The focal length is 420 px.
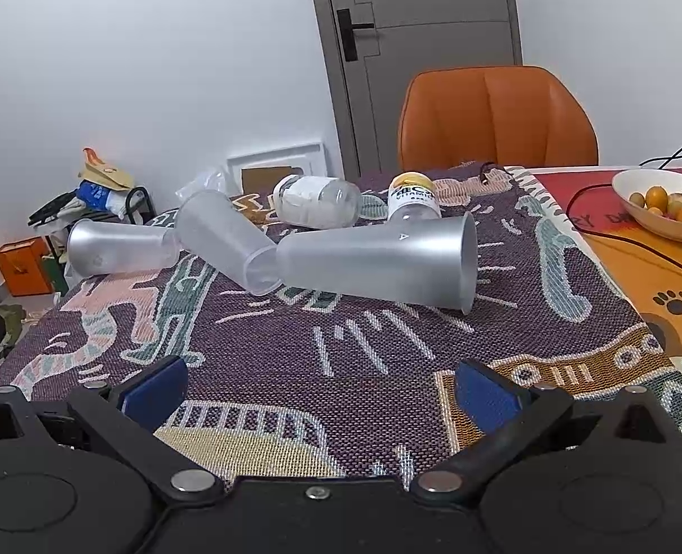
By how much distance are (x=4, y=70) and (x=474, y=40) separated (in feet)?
7.527

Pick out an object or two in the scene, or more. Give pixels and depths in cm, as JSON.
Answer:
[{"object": "desk", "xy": [644, 270], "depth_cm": 35.4}]

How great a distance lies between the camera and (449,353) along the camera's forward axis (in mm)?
317

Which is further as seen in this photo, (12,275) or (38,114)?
(12,275)

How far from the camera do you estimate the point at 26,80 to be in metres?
1.519

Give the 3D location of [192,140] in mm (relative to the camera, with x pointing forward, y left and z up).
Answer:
(1687, 645, 598)

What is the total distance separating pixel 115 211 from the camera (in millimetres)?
1703

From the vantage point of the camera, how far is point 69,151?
1.724 meters

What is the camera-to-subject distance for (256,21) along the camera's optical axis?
4.706 feet

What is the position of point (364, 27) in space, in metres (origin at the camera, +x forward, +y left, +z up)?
(1.391, -0.102, 0.943)

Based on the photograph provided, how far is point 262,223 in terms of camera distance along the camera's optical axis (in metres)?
0.569

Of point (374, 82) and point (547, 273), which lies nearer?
point (547, 273)

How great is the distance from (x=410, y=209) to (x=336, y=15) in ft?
4.383

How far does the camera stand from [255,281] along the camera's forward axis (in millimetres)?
402

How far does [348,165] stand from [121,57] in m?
1.147

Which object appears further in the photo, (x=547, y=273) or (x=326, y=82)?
(x=326, y=82)

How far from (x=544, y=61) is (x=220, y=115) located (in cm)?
129.7

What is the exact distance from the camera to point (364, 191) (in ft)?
2.030
